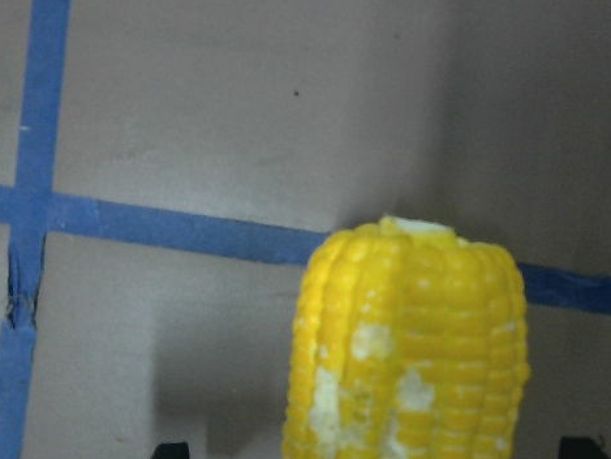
Prompt: From this vantage point, how far off is the surface at <596, 64> in millimetres? No need to be exact.
Response: 152

Prompt: how far is the surface at <99, 252> from the surface at <336, 397> in real life
[millimetres] No need to be exact.
Response: 81

Prompt: The surface at <138, 398> is how far from the camera in millimetres? No need to be exact.
Response: 163

Prompt: How far back from the lens is the surface at <98, 12> in millimetres? No need to be exact.
Response: 158

Prompt: Depth to the surface at <440, 343>, please. [millimetres] No need to be exact.
Response: 109

Prompt: What's farther from the viewpoint: the surface at <336, 397> or the surface at <99, 252>?
Response: surface at <99, 252>

Prompt: How far is the surface at <596, 64> from the surface at <98, 12> in millimetres? No need to be exact.
Response: 128

